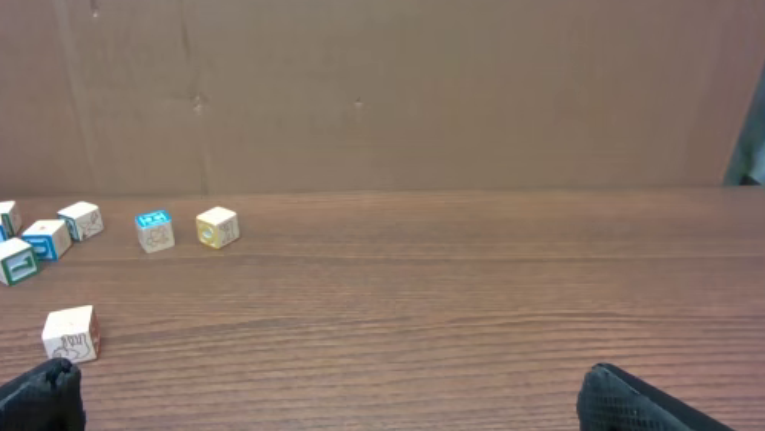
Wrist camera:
1. How far is the pale wooden cube located at (72,336) from where the fingertips are? (in inches)
12.8
